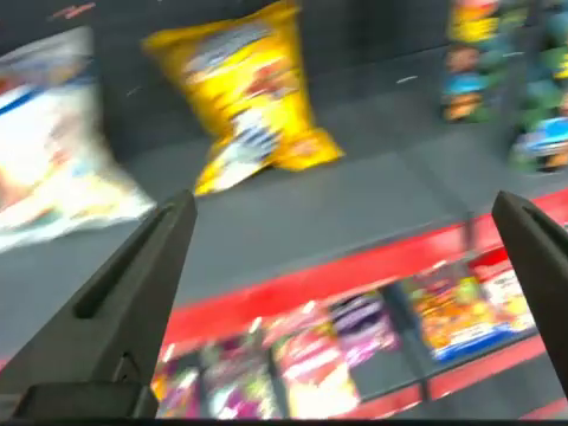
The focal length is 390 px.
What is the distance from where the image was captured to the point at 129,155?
1.887 ft

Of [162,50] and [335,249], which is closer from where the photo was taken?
[335,249]

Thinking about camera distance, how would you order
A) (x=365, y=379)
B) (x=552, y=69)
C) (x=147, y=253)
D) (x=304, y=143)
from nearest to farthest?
(x=147, y=253) < (x=552, y=69) < (x=304, y=143) < (x=365, y=379)

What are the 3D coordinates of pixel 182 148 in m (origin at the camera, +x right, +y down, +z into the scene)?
(-0.145, -0.093, 0.571)

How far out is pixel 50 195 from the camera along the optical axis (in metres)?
0.429

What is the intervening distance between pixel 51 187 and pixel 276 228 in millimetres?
240

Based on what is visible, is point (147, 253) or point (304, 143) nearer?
point (147, 253)

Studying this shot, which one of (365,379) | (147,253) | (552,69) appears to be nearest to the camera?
(147,253)

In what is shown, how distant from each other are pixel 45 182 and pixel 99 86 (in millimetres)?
161

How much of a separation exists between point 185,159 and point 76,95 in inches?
5.76

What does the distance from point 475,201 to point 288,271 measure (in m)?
0.223

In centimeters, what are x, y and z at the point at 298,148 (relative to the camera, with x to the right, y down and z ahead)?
(1.9, -7.9, 47.4)

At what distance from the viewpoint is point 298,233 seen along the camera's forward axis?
0.412 m

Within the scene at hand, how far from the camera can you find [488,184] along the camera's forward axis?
429mm

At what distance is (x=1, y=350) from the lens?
36.6 cm

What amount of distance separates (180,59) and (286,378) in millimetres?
553

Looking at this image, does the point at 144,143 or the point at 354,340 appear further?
the point at 354,340

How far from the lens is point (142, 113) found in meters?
0.549

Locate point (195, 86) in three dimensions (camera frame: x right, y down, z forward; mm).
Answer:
(-105, -151, 474)

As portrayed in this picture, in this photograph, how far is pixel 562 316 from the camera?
0.083 m

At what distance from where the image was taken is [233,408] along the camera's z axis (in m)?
0.676

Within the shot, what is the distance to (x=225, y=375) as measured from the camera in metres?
0.726

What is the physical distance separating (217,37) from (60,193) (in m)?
0.245
